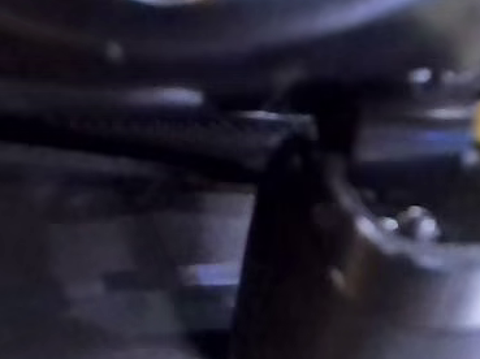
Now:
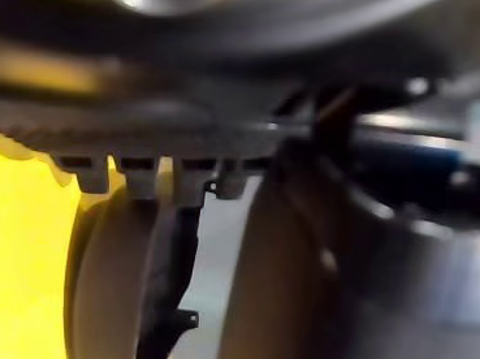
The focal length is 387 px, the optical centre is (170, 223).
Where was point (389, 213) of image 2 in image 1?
moved
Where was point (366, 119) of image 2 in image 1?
moved
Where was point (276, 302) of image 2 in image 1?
on the gripper
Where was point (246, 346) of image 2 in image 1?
on the gripper
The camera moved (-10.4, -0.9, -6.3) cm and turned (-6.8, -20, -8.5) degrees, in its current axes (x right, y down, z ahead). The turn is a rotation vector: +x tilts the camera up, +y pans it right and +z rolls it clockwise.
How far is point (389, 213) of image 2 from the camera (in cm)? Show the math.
In image 1: it moved, so can't triangulate
Estimated depth ≈ 4.5 cm
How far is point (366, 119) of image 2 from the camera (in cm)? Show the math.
In image 1: it moved, so can't triangulate
Estimated depth ≈ 5.3 cm
